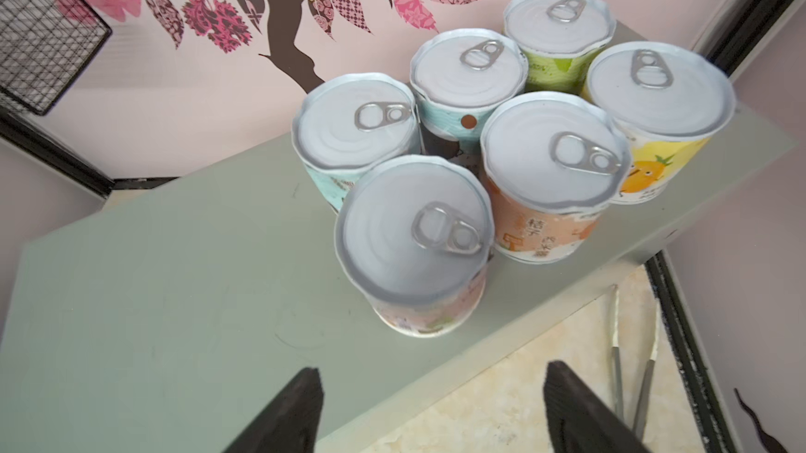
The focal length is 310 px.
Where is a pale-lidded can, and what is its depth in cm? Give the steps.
Position in the image: (667, 95)
Edges: (619, 126), (734, 92)
Span in the image = sqrt((734 - 619)^2 + (126 - 92)^2) = 120 px
True span ≈ 6.8 cm
Depth = focal length * true span / span in the image = 310 * 6.8 / 120 = 17.6 cm
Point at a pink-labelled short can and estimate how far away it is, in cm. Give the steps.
Position in the image: (414, 221)
Edges: (335, 230), (488, 257)
Span in the image = sqrt((488 - 335)^2 + (257 - 230)^2) = 155 px
True span ≈ 7.1 cm
Depth = focal length * true span / span in the image = 310 * 7.1 / 155 = 14.2 cm
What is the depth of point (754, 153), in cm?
22.0
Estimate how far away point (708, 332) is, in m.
0.50
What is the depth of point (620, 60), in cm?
18.9
